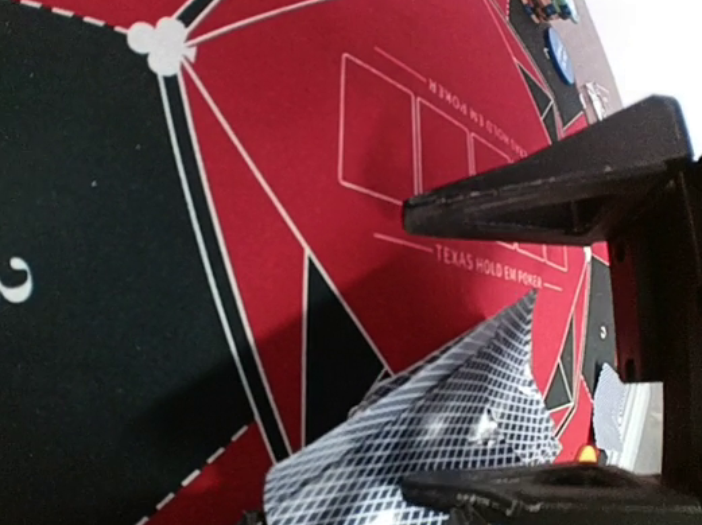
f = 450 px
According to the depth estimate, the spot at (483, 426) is 13.5 centimetres from the camera.
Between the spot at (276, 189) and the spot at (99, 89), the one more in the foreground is the spot at (99, 89).
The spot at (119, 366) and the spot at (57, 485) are 2.6 centimetres apart.
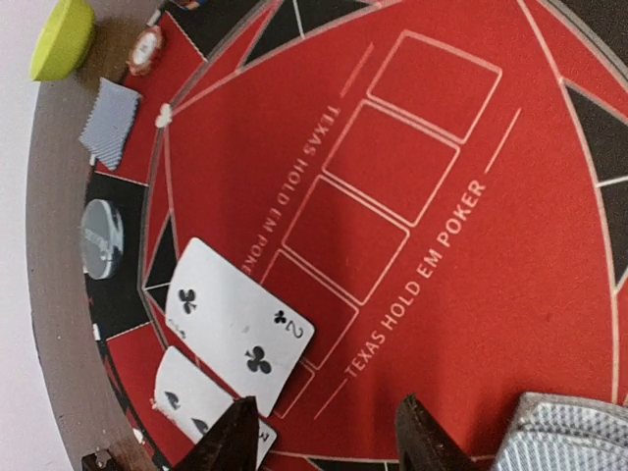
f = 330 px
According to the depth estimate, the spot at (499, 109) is 10.4 centimetres from the camera.
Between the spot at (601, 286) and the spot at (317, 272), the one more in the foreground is the spot at (601, 286).
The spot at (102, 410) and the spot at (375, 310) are 30.0 centimetres apart.
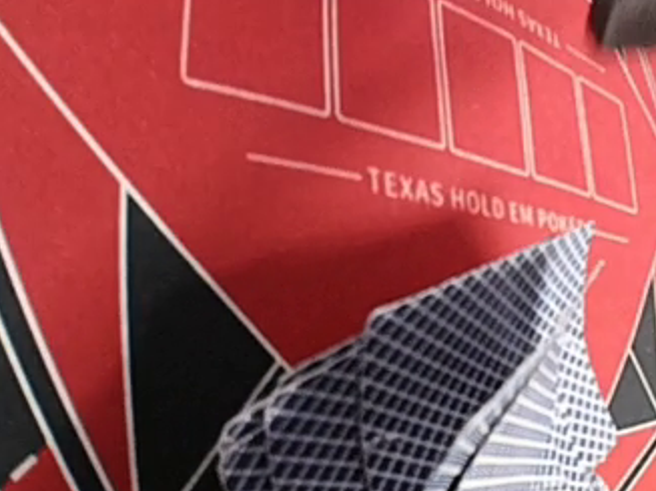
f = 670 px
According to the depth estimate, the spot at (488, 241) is 17.1 centimetres from the camera.
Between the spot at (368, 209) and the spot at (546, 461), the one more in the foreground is the spot at (546, 461).
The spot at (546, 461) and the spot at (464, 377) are 3.0 centimetres apart.
